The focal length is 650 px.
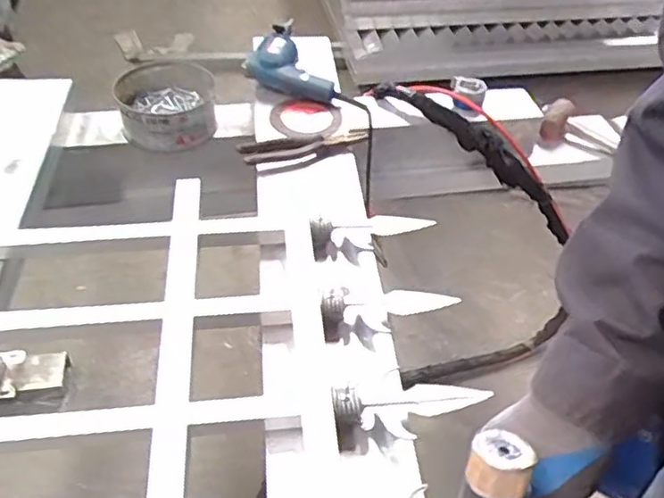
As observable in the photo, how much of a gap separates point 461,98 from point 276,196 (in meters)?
0.423

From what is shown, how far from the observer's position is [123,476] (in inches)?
51.91

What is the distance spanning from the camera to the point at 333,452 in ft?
2.083

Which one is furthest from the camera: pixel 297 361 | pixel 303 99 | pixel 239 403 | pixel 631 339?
pixel 303 99

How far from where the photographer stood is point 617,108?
2.347m

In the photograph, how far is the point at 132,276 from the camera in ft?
2.802

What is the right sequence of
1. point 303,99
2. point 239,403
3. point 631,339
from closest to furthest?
point 631,339
point 239,403
point 303,99

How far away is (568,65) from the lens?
2.413 meters

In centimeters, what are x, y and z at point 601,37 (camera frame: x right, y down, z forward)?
(102.9, -80.5, 246.7)

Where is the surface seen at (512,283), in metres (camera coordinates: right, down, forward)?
(0.473, 0.090, 1.692)

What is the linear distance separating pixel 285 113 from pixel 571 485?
0.815 metres

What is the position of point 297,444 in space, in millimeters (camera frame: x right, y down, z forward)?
(-34, 194, 645)

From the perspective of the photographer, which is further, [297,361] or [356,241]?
[356,241]

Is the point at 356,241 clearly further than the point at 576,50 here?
No

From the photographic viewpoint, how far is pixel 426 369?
1487 millimetres

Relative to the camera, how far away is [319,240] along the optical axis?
85.5 centimetres

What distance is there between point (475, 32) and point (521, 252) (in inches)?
46.94

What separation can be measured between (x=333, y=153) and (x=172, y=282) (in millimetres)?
362

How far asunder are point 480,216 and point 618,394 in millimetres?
1379

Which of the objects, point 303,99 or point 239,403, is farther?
point 303,99

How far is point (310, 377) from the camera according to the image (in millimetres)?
689

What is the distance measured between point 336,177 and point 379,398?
0.453 metres

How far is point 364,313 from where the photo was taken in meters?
0.757
